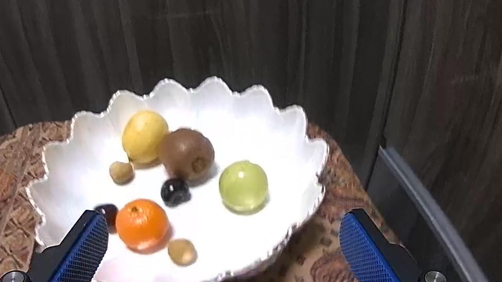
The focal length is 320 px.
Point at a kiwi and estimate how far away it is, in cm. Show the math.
Pixel: (185, 151)
Opposite edges: (159, 146), (213, 162)
Apparent span = sqrt((213 - 159)^2 + (162 - 146)^2) = 56 px
True span: about 5.9 cm
Depth = focal length * true span / apparent span = 320 * 5.9 / 56 = 33.7 cm
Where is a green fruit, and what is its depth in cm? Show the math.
Pixel: (242, 183)
Opposite edges: (243, 161), (243, 213)
Apparent span = 213 - 161 = 52 px
True span: about 5.0 cm
Depth = focal length * true span / apparent span = 320 * 5.0 / 52 = 30.8 cm
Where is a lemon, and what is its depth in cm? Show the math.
Pixel: (145, 130)
Opposite edges: (133, 161), (153, 111)
Apparent span = sqrt((153 - 133)^2 + (161 - 111)^2) = 54 px
True span: about 6.1 cm
Depth = focal length * true span / apparent span = 320 * 6.1 / 54 = 36.1 cm
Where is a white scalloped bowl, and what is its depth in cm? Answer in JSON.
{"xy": [242, 125], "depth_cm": 37.7}
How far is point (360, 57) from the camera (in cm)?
49.6
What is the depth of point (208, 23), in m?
0.72
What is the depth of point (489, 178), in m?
0.24
